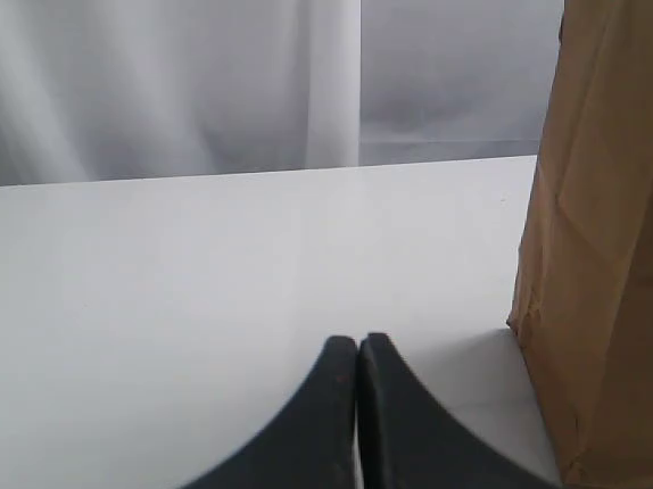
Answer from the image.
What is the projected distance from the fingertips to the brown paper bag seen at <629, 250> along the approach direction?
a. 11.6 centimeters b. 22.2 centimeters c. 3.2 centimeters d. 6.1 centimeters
a
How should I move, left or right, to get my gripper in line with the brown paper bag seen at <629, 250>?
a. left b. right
b
